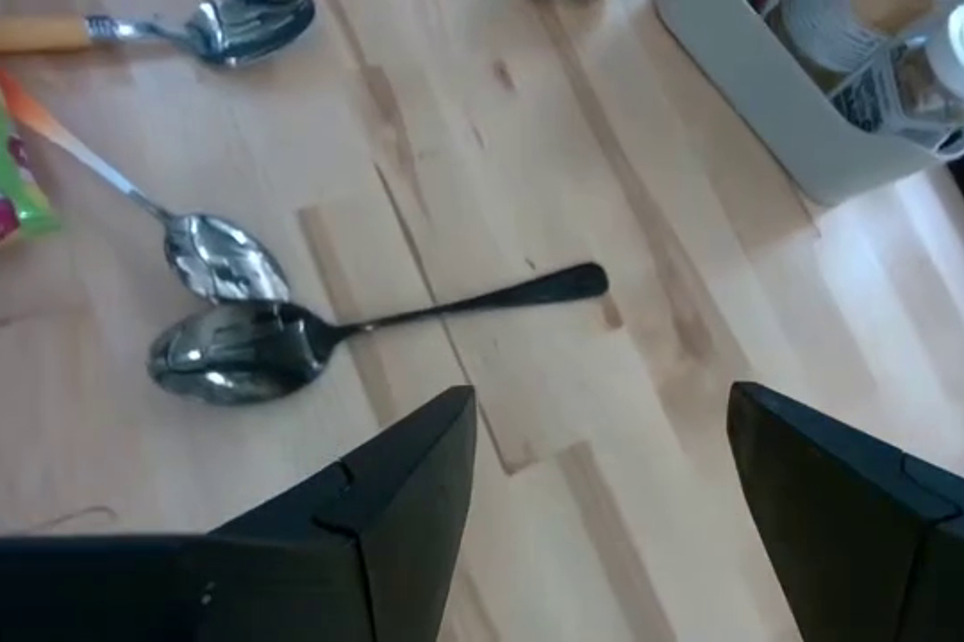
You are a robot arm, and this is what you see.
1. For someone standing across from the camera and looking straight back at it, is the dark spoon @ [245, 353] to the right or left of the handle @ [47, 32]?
left
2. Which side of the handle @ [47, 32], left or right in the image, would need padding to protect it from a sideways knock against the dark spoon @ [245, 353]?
right
